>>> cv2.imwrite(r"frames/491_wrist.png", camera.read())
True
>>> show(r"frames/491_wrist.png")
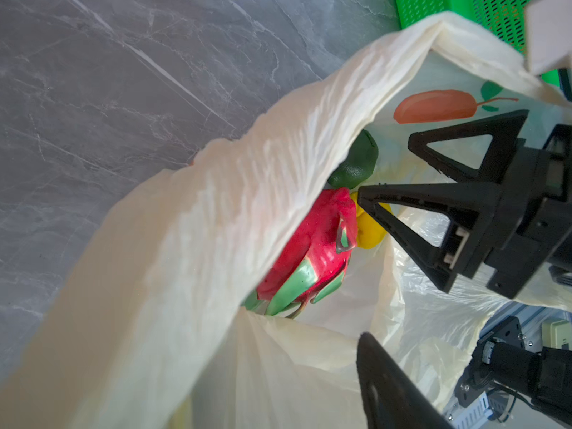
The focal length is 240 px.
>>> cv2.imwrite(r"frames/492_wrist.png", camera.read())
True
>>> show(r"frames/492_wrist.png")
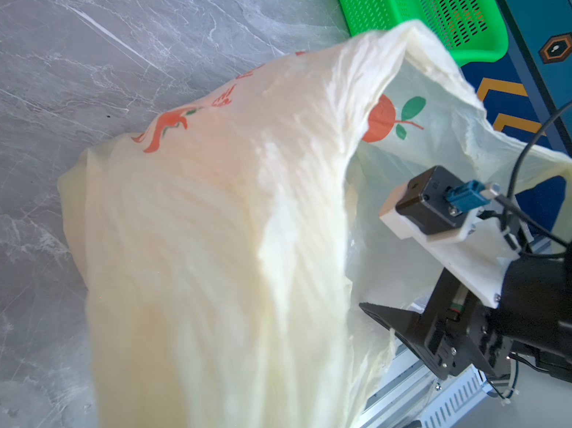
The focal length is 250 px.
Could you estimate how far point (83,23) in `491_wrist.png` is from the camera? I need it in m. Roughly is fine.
0.24
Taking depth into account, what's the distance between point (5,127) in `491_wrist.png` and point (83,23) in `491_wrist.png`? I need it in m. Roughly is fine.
0.12
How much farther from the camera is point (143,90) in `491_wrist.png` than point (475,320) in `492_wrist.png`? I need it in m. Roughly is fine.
0.06
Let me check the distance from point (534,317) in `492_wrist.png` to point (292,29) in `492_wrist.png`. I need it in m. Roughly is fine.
0.42
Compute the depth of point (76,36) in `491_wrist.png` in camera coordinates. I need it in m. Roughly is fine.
0.23
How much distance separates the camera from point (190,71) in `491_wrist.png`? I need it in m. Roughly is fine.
0.27
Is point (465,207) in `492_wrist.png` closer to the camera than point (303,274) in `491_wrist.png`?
Yes
